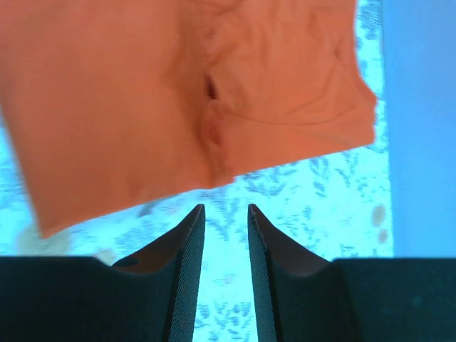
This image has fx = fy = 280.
Compute the distance along the gripper's forward axis from the finger tips to the orange cloth at column 116, row 125. Tell me briefly.
Answer: Roughly 12.1 cm ahead of the tips.
Which side would I find the orange cloth at column 116, row 125 on relative to my fingers, left or right? Tell me briefly.
Answer: Confirmed: left.
